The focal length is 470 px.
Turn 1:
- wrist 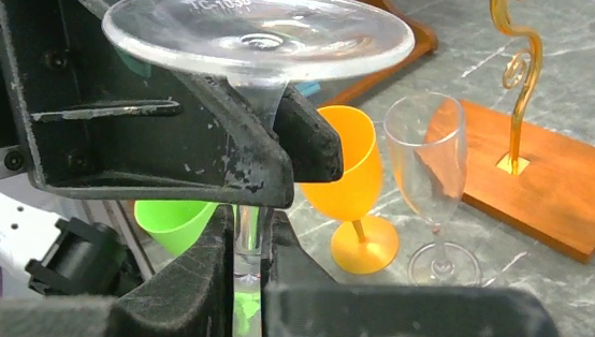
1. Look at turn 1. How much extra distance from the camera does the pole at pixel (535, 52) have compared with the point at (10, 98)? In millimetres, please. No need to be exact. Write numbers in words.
two hundred eighty-five millimetres
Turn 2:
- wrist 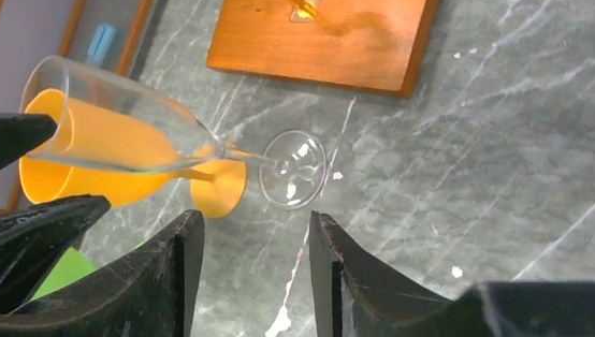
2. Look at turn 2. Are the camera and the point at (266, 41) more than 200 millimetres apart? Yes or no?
yes
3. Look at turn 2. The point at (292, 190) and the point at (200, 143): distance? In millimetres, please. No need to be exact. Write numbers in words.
one hundred fifteen millimetres
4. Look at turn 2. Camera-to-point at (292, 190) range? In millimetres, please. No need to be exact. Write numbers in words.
three hundred eighty-eight millimetres
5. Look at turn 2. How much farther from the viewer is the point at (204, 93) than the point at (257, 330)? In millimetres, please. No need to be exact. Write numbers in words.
eighty-seven millimetres
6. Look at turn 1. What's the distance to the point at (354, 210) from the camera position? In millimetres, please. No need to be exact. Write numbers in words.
four hundred twelve millimetres
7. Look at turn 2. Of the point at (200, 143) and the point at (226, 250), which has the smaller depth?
the point at (200, 143)
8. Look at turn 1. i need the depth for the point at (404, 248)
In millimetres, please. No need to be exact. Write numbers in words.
four hundred ninety-six millimetres
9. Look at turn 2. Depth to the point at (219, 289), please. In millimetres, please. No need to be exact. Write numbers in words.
four hundred eighteen millimetres
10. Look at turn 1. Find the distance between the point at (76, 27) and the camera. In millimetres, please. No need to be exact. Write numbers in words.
one hundred thirty millimetres
